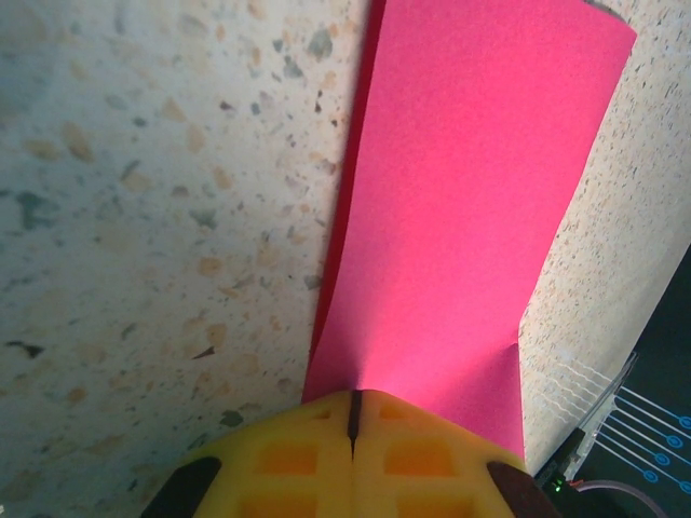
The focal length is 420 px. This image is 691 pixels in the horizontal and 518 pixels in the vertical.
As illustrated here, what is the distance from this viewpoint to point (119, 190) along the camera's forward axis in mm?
43

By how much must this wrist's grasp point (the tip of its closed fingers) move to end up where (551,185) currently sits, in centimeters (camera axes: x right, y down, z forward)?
(5.7, -5.5, 2.5)

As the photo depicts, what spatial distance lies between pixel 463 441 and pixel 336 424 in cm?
2.2

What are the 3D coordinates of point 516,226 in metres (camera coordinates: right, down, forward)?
(0.047, -0.009, 0.114)

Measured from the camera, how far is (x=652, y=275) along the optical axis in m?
0.37

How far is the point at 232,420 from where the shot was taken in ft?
0.23

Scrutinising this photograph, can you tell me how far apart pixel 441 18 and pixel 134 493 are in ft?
0.28

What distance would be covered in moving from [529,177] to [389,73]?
0.205 feet

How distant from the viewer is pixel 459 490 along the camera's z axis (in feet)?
0.19

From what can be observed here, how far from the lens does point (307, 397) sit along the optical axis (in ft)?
0.27

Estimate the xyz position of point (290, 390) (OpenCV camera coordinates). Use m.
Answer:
(-0.010, 0.024, 0.077)

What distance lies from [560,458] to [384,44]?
0.49 metres

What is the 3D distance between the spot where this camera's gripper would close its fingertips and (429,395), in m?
0.04

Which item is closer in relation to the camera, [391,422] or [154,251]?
[154,251]

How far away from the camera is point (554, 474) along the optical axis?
411mm

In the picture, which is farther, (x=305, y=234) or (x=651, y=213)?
(x=651, y=213)

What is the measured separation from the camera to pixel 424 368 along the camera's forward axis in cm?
11.2

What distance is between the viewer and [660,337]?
21.76 inches

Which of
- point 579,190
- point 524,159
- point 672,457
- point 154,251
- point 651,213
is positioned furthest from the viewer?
point 672,457

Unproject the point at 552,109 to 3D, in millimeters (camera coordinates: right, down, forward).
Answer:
(50, -36, 101)

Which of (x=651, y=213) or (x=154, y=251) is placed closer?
(x=154, y=251)

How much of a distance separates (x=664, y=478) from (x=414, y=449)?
72.5 cm

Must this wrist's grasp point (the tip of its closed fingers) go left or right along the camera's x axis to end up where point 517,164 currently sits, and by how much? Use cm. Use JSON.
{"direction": "right", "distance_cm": 4.0}

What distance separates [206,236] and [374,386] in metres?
0.06

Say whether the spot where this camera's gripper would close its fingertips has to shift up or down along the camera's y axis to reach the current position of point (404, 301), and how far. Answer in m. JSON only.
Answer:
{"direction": "up", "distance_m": 0.025}

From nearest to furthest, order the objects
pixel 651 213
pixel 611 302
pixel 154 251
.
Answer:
pixel 154 251, pixel 651 213, pixel 611 302

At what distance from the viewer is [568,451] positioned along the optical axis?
436 mm
